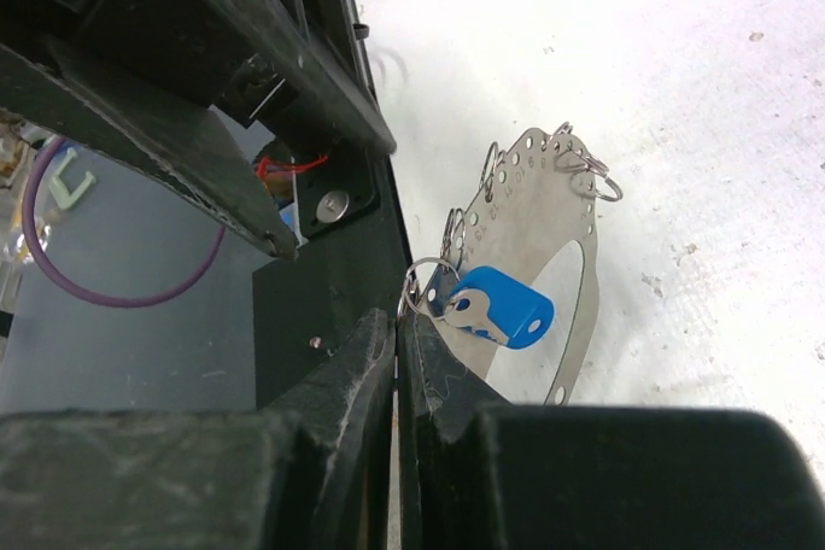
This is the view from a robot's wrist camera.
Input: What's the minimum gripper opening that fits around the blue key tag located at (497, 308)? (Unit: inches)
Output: 0.8 inches
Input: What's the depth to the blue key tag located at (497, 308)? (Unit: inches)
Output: 6.4 inches
